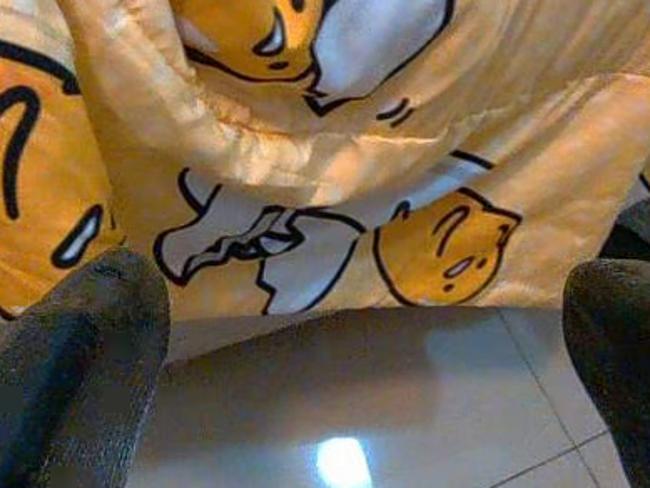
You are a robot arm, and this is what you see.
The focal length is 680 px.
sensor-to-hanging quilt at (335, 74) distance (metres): 0.379
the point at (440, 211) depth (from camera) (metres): 0.578
